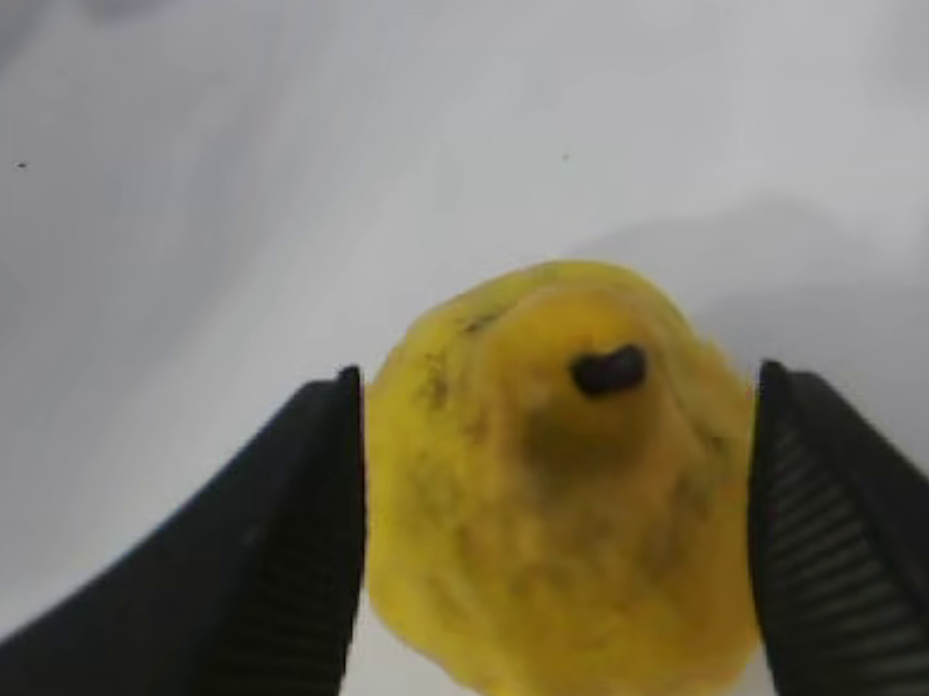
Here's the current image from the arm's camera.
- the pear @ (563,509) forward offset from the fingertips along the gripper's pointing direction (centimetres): 1.9
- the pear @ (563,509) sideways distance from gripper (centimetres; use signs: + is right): 0.2
